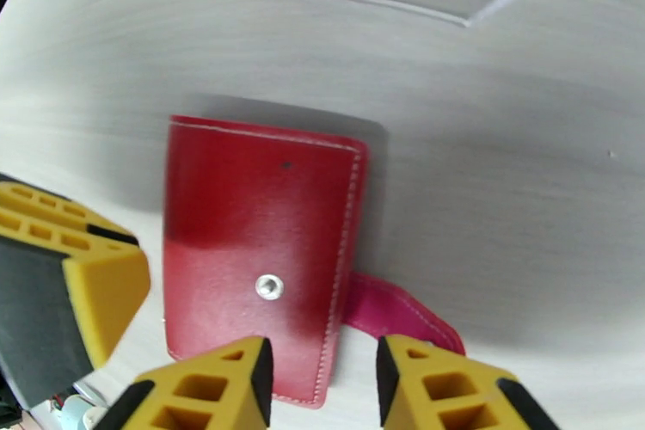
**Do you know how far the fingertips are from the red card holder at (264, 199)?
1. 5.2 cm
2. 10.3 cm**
1

